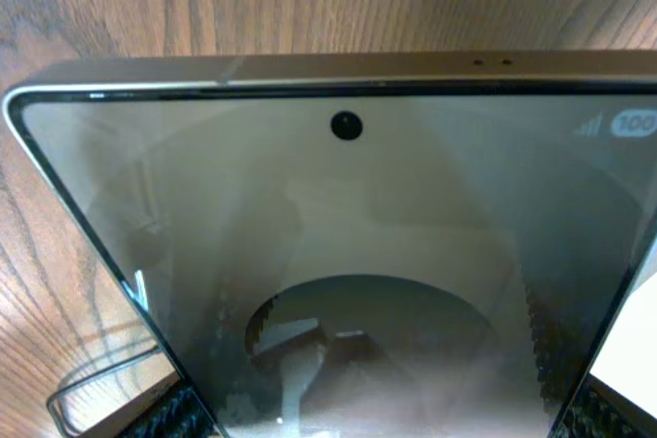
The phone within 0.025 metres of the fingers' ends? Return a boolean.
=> False
